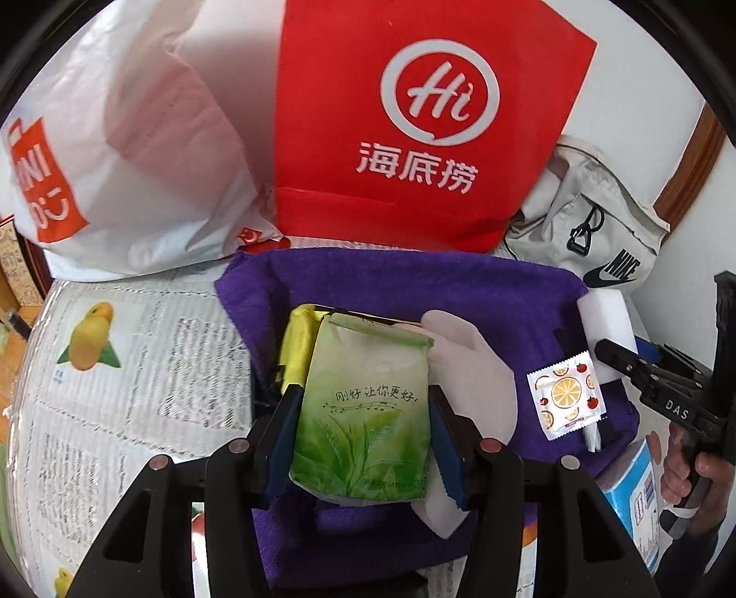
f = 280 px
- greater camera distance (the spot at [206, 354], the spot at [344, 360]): spot at [206, 354]
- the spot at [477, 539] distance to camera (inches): 1.7
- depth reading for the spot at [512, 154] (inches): 7.0
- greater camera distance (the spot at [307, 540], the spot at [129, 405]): spot at [129, 405]
